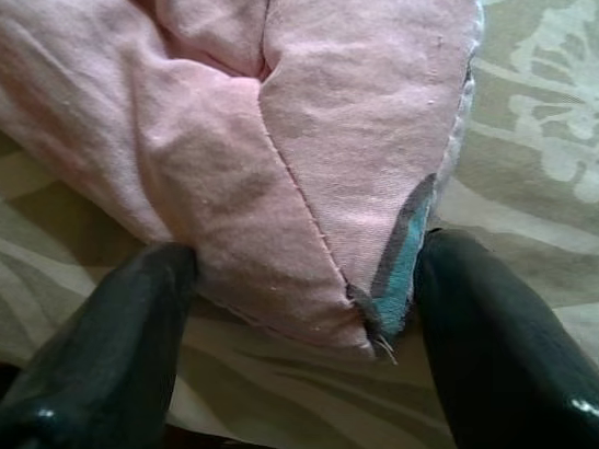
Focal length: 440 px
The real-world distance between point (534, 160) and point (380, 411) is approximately 7.0 cm.
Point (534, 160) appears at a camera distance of 10.3 cm.
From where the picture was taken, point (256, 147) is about 9.1 cm away.
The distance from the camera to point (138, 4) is 10.2 cm.
